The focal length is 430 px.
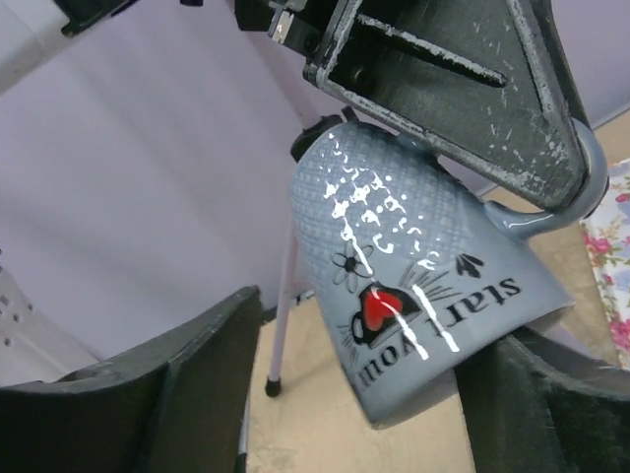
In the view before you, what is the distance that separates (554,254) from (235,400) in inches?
16.59

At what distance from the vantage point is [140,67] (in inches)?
20.01

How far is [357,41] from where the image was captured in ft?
0.422

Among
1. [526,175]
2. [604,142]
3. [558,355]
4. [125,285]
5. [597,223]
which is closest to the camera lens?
[558,355]

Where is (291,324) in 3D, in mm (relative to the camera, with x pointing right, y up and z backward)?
(-32, -128, -624)

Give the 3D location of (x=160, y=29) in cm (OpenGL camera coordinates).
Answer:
(-16.8, 22.7, -48.6)

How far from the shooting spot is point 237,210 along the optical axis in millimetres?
623

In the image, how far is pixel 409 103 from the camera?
12.3 cm

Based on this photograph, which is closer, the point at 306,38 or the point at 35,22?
the point at 306,38

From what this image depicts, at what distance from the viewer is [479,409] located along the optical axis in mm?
104

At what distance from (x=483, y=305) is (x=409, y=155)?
50 millimetres

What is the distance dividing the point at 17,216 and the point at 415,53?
0.643 meters

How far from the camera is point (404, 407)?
104 mm

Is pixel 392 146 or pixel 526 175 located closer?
pixel 526 175

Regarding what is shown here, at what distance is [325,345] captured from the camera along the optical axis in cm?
55.4

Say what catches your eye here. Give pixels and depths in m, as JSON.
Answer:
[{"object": "mug", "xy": [403, 286], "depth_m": 0.106}]

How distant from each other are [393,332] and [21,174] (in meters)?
0.616

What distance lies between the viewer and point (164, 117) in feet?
1.779
